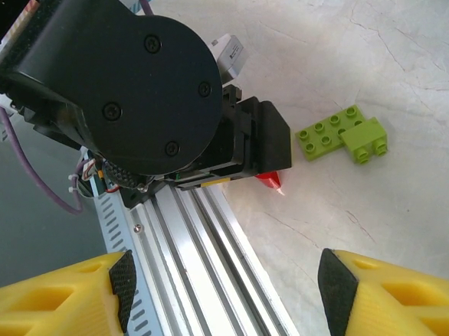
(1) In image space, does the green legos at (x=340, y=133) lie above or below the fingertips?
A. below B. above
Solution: B
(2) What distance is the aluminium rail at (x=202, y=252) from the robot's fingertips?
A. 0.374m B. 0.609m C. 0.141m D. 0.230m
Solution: D
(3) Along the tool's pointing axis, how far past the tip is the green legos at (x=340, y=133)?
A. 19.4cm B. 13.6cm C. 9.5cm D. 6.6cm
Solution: A
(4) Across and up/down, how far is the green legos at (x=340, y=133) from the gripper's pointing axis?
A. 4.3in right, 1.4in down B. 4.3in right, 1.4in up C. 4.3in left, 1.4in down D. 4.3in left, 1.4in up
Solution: A
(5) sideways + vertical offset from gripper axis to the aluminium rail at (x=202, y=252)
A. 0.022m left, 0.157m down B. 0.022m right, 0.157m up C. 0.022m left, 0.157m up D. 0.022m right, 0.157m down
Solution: A
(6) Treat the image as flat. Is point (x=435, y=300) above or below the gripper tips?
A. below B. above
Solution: A
